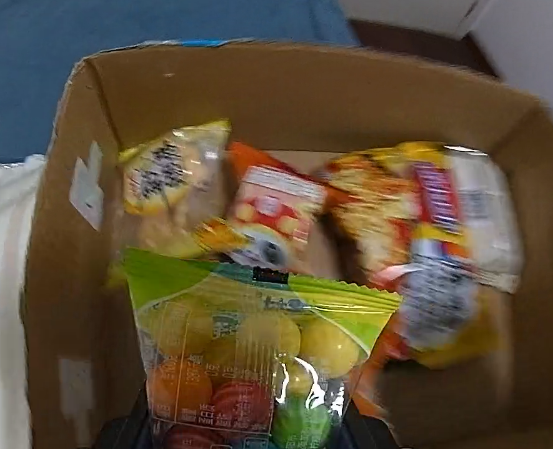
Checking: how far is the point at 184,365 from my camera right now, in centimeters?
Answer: 8.7 centimeters
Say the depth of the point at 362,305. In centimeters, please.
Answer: 9.2 centimeters
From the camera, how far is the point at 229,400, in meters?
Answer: 0.085 meters
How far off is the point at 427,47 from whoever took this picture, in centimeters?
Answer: 178.0 centimeters
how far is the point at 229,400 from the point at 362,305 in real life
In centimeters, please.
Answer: 4.0 centimeters
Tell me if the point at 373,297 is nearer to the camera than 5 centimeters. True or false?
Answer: false
